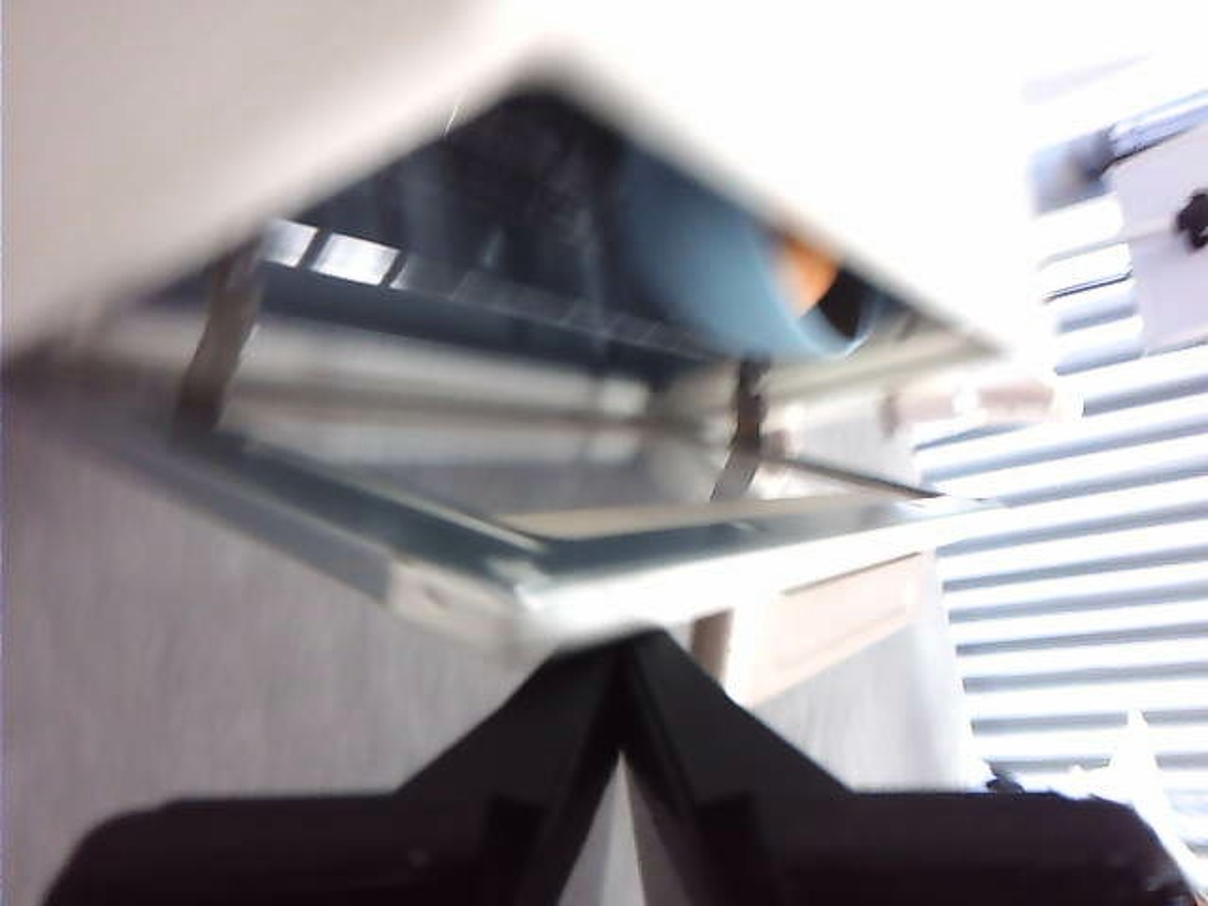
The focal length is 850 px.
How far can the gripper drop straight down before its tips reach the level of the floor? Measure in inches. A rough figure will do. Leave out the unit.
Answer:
7
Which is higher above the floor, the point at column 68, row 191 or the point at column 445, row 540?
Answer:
point at column 445, row 540
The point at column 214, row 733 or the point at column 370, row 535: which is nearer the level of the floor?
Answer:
point at column 214, row 733
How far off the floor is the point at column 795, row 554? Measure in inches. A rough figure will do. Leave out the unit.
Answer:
7
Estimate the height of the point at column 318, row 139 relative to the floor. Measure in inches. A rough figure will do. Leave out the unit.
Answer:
7
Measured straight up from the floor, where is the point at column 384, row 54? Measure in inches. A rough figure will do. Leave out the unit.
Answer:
7
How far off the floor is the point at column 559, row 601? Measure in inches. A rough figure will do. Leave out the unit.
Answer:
7
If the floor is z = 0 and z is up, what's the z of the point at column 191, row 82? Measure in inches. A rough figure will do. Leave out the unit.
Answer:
6
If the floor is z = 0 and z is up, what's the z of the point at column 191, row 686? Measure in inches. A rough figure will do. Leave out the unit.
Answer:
0
